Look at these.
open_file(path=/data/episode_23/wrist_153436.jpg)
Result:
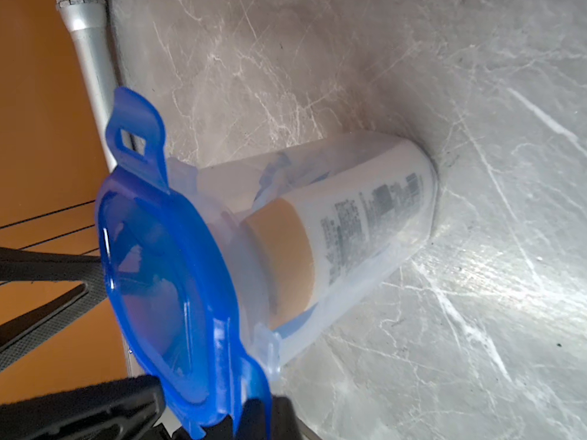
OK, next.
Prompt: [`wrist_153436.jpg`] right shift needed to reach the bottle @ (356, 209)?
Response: Yes

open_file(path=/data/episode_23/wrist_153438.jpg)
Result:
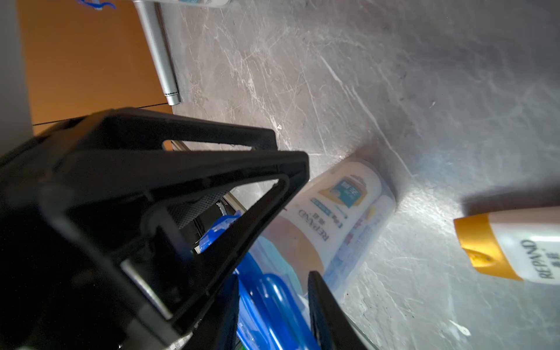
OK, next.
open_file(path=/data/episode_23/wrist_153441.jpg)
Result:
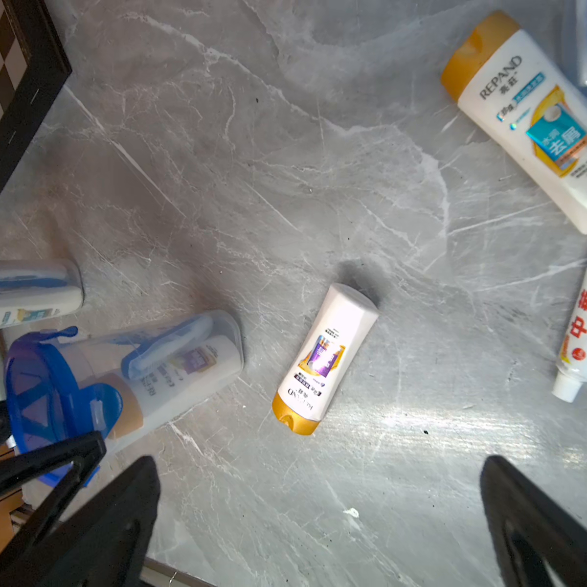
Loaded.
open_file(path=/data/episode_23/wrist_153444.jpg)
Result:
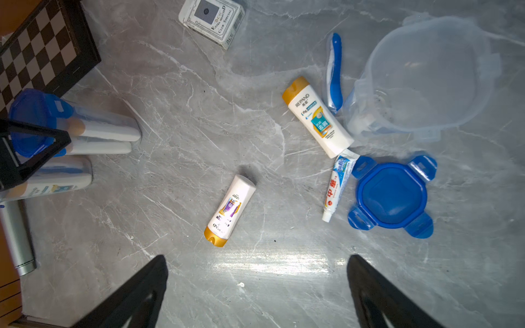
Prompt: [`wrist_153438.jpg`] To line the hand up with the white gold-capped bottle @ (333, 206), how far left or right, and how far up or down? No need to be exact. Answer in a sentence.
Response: Aiming the tool tip at the white gold-capped bottle @ (333, 206) without moving forward requires 0.04 m right and 0.01 m up.

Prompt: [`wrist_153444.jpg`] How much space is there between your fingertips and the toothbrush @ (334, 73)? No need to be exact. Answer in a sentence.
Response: The distance from the fingertips to the toothbrush @ (334, 73) is 0.27 m.

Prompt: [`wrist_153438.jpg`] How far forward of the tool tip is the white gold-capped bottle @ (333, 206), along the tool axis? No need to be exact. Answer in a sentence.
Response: The along-axis distance from the fingertips to the white gold-capped bottle @ (333, 206) works out to 0.05 m.

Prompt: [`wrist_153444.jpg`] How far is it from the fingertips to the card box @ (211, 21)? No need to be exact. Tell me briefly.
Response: The card box @ (211, 21) sits 0.36 m from the gripper's fingertips.

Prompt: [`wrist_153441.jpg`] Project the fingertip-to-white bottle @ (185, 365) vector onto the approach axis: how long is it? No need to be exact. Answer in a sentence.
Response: The approach-axis offset between the TCP and the white bottle @ (185, 365) is 0.14 m.

